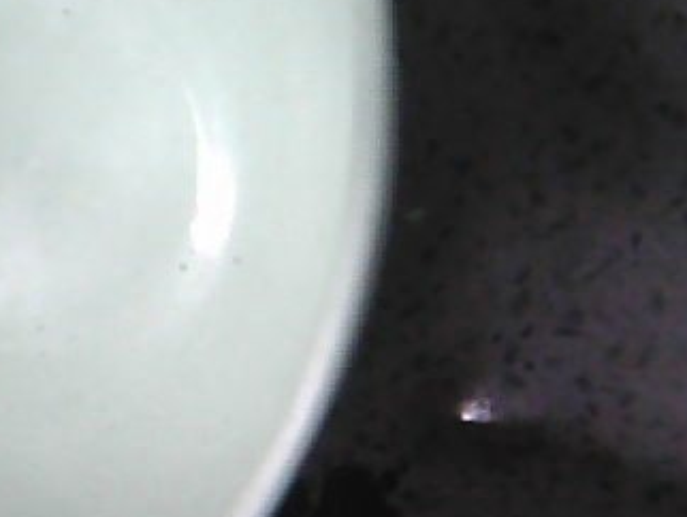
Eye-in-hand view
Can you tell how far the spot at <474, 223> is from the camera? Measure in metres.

0.137 m

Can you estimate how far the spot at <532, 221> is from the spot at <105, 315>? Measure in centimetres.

5.9 cm

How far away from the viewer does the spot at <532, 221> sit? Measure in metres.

0.135 m

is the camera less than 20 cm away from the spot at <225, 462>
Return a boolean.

True

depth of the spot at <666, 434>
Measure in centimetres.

13.0 cm

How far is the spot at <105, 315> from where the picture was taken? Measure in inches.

5.7 in

